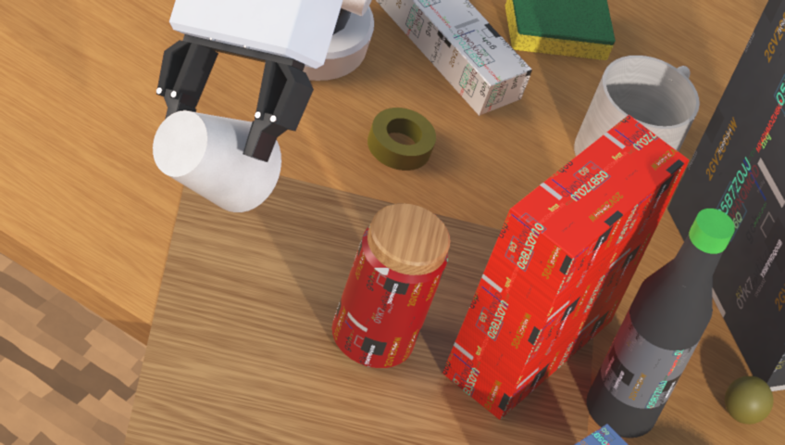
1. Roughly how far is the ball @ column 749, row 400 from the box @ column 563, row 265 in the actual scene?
0.26 m.
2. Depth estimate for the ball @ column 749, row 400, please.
1.96 m.
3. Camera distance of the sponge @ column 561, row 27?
2.22 m.
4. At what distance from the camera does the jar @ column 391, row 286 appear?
1.85 m.
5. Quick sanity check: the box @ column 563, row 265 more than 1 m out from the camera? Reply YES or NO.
YES.
